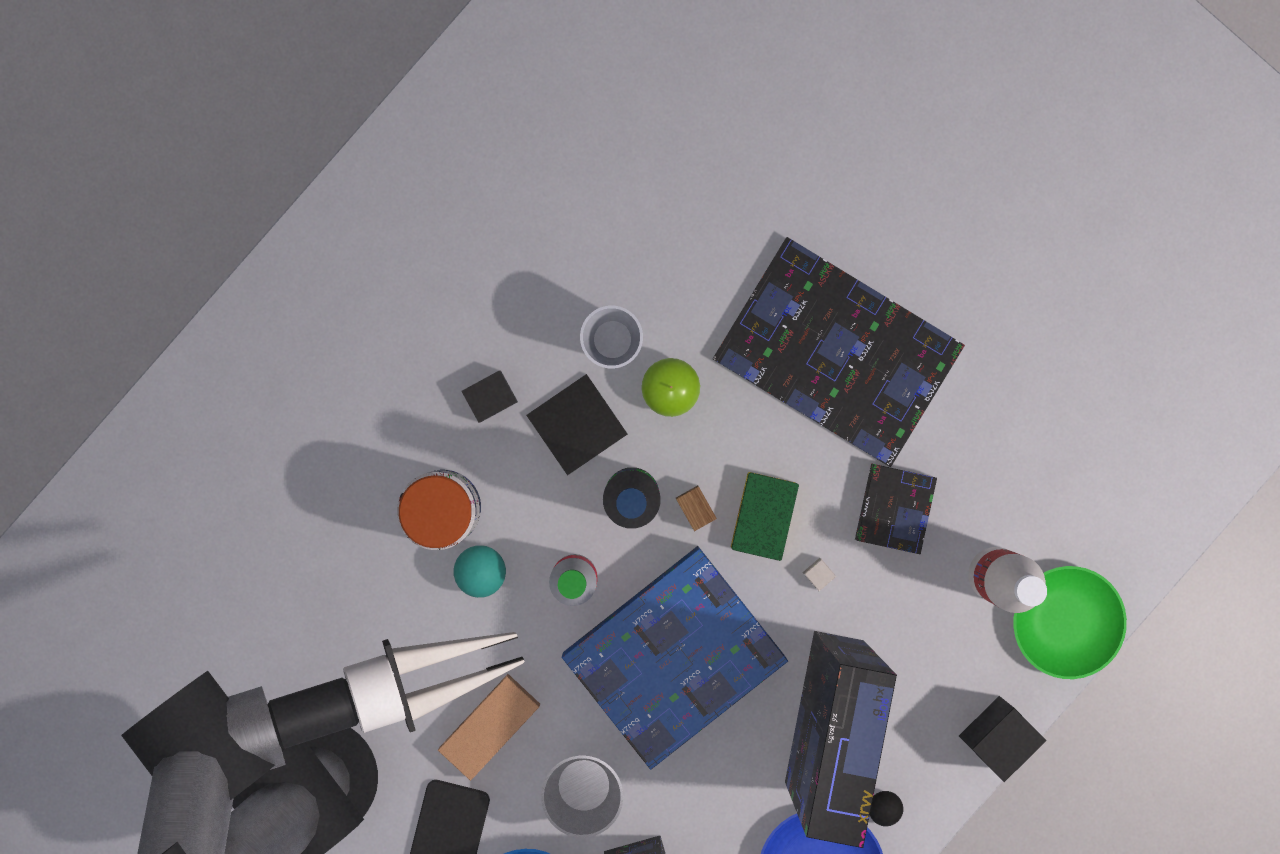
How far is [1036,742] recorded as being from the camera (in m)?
2.40

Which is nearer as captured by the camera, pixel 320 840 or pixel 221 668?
pixel 320 840

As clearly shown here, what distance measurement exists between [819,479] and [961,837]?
0.84 m

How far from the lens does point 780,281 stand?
2474 millimetres

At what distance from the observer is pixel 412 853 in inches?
97.91

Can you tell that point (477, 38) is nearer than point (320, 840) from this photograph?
No

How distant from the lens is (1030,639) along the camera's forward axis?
248.2 cm

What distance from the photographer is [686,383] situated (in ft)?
7.99

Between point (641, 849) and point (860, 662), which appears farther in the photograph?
point (641, 849)

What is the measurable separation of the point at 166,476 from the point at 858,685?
0.82 m

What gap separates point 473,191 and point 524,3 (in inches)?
8.39

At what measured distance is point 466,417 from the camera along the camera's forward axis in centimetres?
249.1

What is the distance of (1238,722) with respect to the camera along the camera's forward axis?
10.222 feet

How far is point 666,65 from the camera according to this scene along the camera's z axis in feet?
8.16

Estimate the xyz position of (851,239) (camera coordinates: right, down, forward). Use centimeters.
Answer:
(23.2, -20.5, 248.9)

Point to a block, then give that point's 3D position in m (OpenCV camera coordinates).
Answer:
(489,396), at (-0.163, -0.033, 2.463)

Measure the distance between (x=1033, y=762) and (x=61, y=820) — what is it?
132.9cm

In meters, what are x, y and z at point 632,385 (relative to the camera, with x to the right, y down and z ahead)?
(-0.008, -0.045, 2.491)
